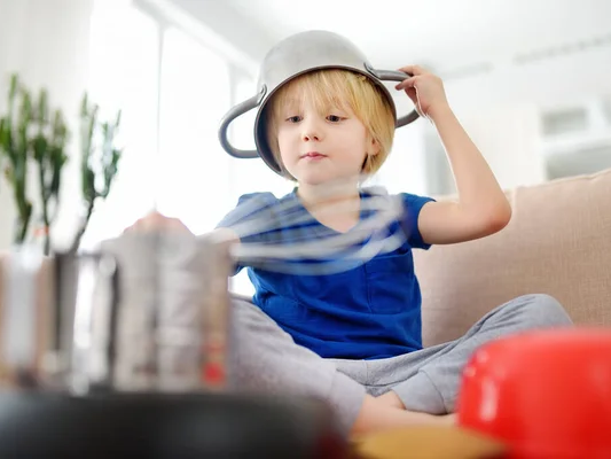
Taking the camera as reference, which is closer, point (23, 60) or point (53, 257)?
point (53, 257)

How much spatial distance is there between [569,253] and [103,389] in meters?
0.83

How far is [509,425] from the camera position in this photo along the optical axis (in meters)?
0.41

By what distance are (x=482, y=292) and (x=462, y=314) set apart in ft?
0.16

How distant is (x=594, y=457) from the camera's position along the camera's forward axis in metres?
0.38

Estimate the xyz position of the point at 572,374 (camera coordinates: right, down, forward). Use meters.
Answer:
(0.16, 0.09, 0.39)

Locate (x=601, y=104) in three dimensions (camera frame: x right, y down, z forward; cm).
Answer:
(172, -72, 385)

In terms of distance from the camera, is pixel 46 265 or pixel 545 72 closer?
pixel 46 265

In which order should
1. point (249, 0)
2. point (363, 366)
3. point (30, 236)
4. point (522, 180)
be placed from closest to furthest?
point (363, 366), point (30, 236), point (249, 0), point (522, 180)

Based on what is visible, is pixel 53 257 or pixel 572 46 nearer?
pixel 53 257

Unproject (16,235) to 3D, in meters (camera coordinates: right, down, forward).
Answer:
(-0.70, 0.02, 1.60)

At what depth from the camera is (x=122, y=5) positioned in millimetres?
2657

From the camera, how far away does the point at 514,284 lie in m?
1.06

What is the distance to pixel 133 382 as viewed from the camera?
0.39 metres

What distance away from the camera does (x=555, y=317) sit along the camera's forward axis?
71 cm

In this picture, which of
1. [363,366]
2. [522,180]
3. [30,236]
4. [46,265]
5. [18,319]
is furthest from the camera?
[522,180]

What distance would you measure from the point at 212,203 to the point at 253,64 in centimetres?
97

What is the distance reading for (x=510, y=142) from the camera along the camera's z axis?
409 centimetres

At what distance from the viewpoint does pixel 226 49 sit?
347cm

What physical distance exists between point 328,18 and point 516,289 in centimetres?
281

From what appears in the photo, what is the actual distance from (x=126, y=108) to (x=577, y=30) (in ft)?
8.70

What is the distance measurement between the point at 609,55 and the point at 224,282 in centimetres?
411

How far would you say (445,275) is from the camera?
1.13 meters
